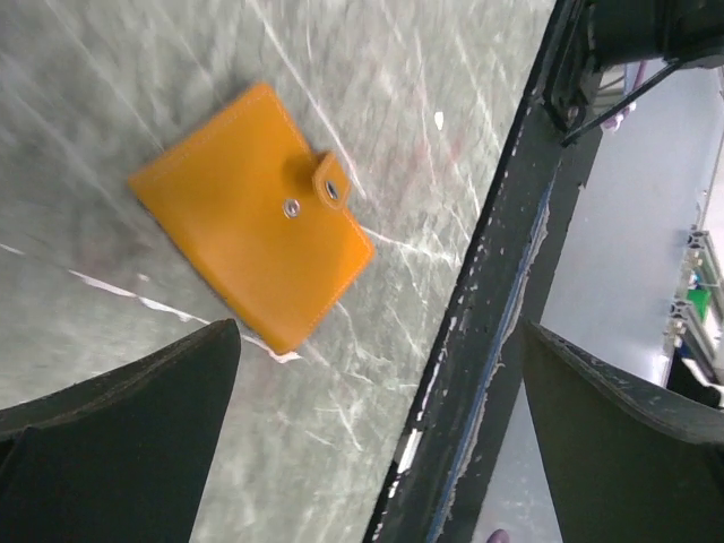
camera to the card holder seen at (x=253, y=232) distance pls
219 millimetres
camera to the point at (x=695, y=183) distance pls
724 millimetres
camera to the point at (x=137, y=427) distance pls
95 millimetres
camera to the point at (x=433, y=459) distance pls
351 millimetres
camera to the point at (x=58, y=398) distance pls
90 millimetres
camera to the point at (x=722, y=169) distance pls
1301 millimetres
